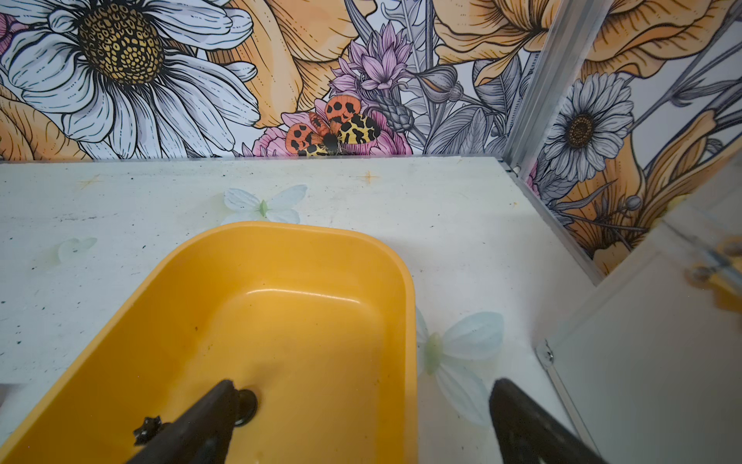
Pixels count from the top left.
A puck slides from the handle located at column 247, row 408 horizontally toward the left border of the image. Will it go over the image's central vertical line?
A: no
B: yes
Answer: A
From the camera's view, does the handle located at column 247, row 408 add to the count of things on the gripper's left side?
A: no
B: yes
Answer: B
